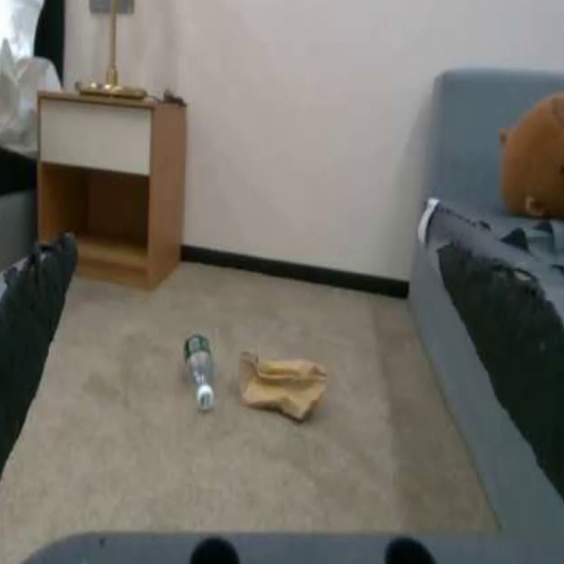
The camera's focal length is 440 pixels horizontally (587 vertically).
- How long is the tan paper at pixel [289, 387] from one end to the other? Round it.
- 17 centimetres
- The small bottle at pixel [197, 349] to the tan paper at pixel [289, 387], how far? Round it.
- 20 centimetres
